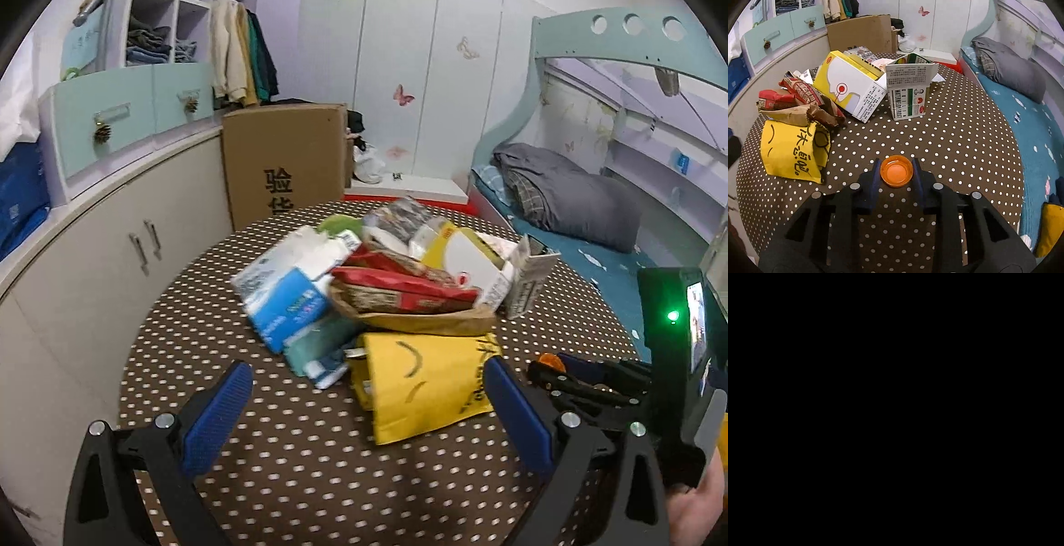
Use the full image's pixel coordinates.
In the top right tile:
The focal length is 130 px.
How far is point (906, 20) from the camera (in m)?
1.087
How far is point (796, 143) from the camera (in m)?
0.094
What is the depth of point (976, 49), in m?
0.974
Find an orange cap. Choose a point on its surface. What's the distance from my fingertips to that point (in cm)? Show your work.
Where the fingertips would meet: pixel (897, 166), depth ≈ 12.9 cm
Orange cap: pixel (896, 173), depth ≈ 11.9 cm
Forward = object depth − fingertip depth = 11.9 − 12.9 = -1.0 cm
Right of the fingertips ≈ -0.1 cm
Down from the fingertips ≈ 0.4 cm
Total distance = √(forward² + right² + down²) = √((-1.0)² + (-0.1)² + 0.4²) = 1.1 cm
